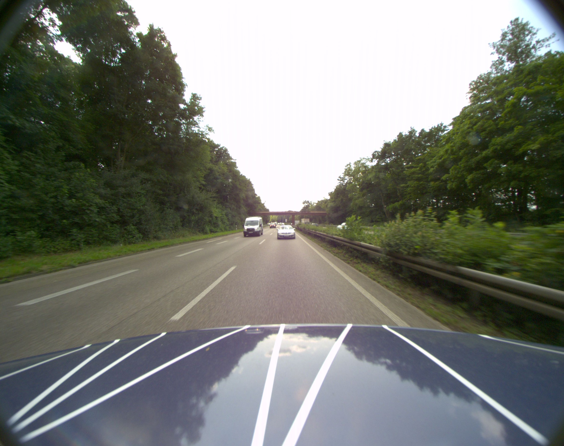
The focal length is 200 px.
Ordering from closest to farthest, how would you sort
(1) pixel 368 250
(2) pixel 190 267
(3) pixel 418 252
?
(3) pixel 418 252, (1) pixel 368 250, (2) pixel 190 267

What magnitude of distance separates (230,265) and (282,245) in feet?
23.7

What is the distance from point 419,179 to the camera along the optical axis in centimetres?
2800

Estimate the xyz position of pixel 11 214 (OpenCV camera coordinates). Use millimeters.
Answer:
(-11888, -474, 8674)

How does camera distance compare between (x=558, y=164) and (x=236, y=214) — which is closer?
(x=558, y=164)

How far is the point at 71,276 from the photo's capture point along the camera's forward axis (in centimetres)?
704

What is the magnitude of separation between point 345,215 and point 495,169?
2068 inches

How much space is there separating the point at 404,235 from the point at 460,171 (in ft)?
63.5

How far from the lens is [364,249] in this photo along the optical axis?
6.71m

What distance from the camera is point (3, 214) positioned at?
8.06 metres

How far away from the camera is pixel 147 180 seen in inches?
658

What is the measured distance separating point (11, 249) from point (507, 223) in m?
34.6

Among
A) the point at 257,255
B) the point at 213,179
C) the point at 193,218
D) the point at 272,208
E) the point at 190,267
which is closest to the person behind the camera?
the point at 190,267

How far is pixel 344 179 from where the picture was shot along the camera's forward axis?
213 ft

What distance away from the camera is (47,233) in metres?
10.9

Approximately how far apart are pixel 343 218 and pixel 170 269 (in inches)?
2709

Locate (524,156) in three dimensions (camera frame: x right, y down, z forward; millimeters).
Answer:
(19582, -5576, 16089)

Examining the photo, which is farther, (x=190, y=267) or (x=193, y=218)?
(x=193, y=218)

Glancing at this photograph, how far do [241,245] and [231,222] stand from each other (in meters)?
28.2

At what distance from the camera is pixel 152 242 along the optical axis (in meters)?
16.3

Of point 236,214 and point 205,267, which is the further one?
point 236,214

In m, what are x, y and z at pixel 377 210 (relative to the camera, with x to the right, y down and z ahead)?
(21.56, -3.32, 45.23)

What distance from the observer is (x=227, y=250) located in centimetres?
1256
